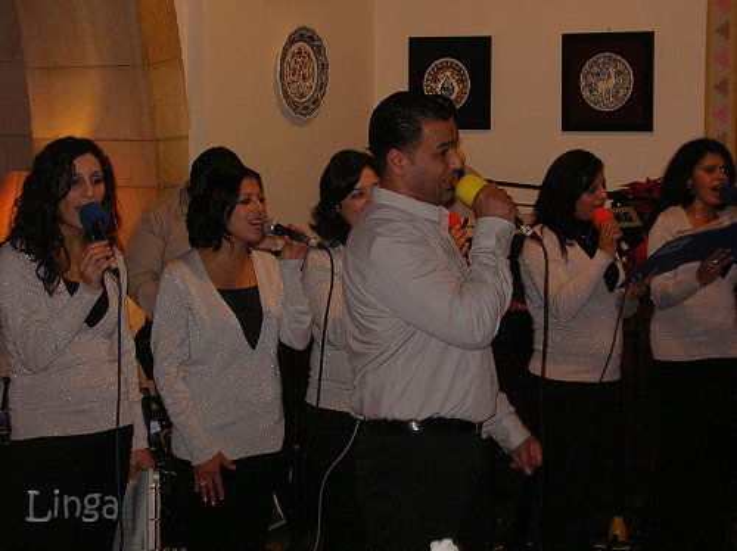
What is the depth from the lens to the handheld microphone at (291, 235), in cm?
485.0
